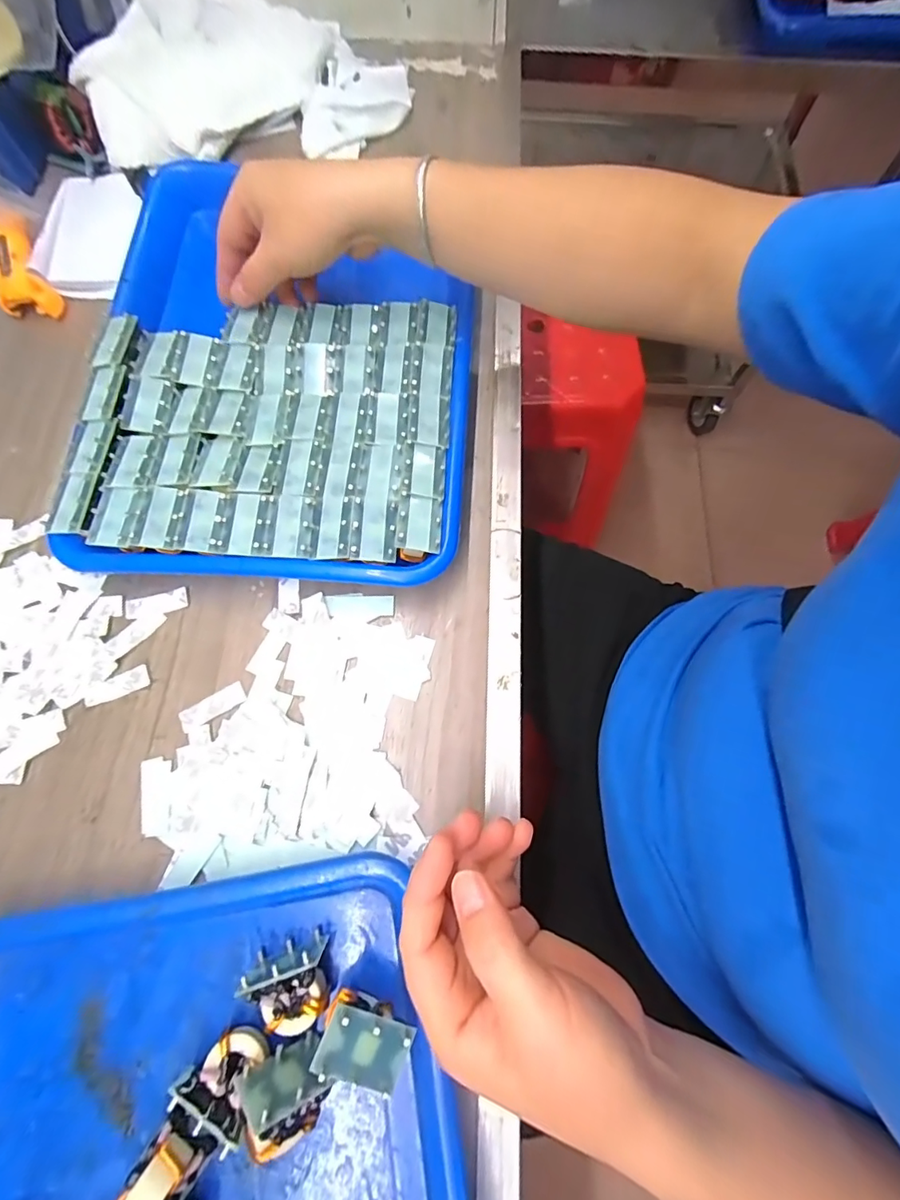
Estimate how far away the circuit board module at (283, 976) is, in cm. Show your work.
Edge pixels: (290, 937), (290, 1038)
Actual size ≈ 4.9 cm
Size in pixels = 1038 − 937 = 101 px
Focal length ≈ 480 px
Distance from the camera = focal length × actual size ÷ size in pixels = 480 × 4.9 ÷ 101 = 23.3 cm
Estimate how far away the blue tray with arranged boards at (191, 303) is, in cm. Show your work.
Edge pixels: (48, 536), (459, 536)
Actual size ≈ 28.4 cm
Size in pixels = 459 − 48 = 411 px
Distance from the camera = focal length × actual size ÷ size in pixels = 480 × 28.4 ÷ 411 = 33.2 cm
